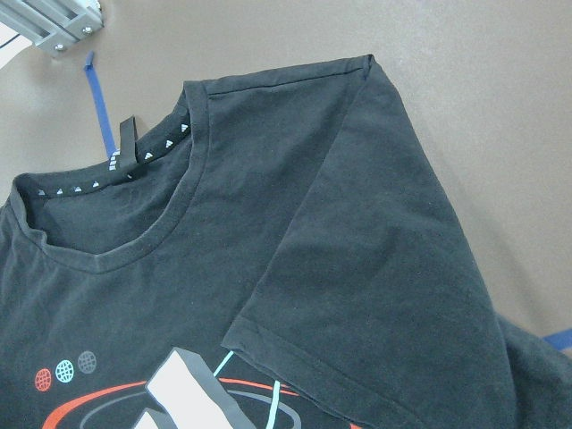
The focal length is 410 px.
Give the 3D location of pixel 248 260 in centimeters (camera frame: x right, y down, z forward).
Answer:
(-2.9, 3.5, 30.6)

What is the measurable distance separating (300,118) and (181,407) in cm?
23.1

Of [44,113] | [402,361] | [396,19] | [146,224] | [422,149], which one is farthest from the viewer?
[44,113]

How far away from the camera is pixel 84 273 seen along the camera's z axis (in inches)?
13.51

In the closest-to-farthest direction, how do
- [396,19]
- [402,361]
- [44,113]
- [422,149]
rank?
[402,361]
[422,149]
[396,19]
[44,113]

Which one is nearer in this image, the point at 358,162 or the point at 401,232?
the point at 401,232

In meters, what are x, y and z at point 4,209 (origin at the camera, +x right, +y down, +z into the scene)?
(-0.259, -0.003, 0.376)

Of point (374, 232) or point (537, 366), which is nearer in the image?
point (537, 366)

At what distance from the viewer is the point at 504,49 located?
0.277 m

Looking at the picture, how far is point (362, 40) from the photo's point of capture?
1.017ft

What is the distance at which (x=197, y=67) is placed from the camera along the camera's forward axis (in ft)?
1.151

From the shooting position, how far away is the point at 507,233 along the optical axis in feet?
0.844

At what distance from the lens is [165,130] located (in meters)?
0.344

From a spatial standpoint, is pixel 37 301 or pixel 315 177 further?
pixel 37 301

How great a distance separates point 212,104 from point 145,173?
0.081 meters

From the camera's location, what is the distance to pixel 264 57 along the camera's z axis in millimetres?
333

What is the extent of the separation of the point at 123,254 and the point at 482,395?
269 mm

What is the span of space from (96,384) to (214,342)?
108mm

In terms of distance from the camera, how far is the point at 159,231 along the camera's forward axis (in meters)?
0.326

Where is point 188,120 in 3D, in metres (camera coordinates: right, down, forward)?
(-0.081, -0.076, 0.339)

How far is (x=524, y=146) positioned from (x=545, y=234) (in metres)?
0.058

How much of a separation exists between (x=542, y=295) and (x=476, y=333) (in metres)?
0.053

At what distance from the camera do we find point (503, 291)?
9.95 inches
